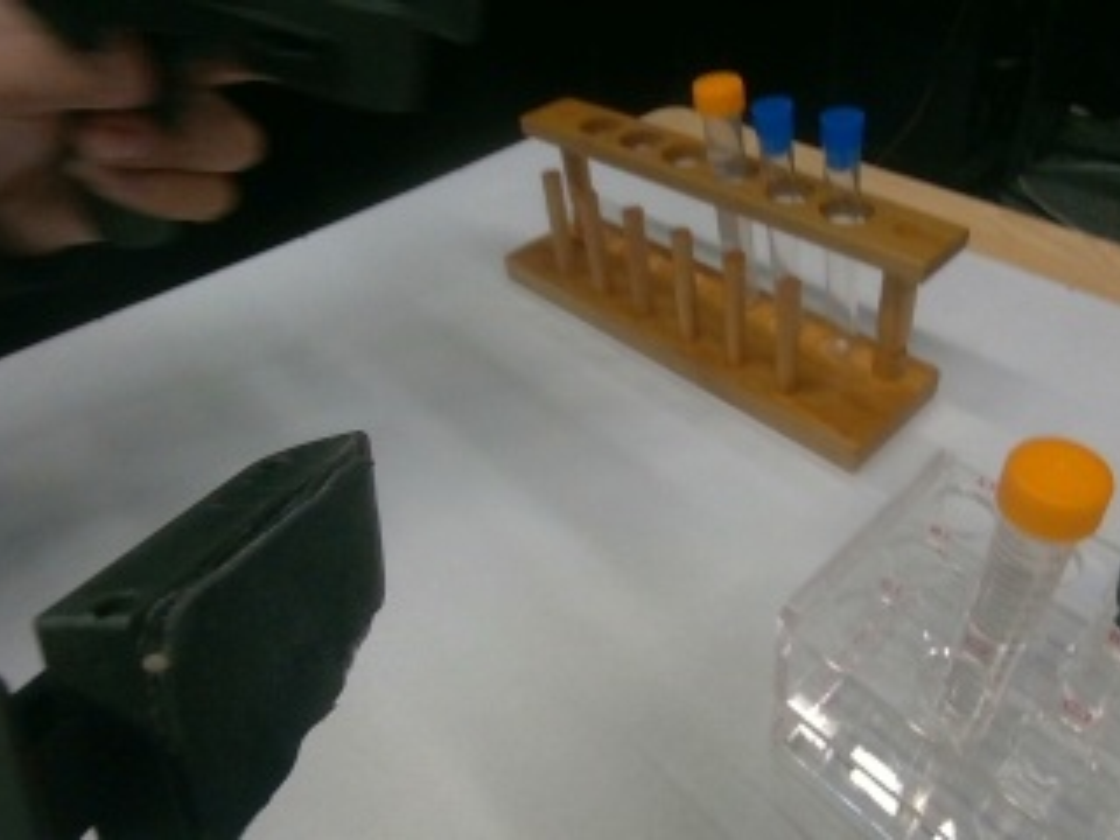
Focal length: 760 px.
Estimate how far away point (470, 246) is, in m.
0.478
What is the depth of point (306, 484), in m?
0.074
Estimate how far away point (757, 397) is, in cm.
33.7
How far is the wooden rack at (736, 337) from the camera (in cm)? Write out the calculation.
Physical size ≈ 9.7 cm
Edge pixels: (689, 376), (756, 169)
Size in the image = √((756 − 689)² + (376 − 169)²) = 218 px
Distance from the camera = focal length × physical size ÷ size in the image = 760 × 9.7 ÷ 218 = 33.8 cm
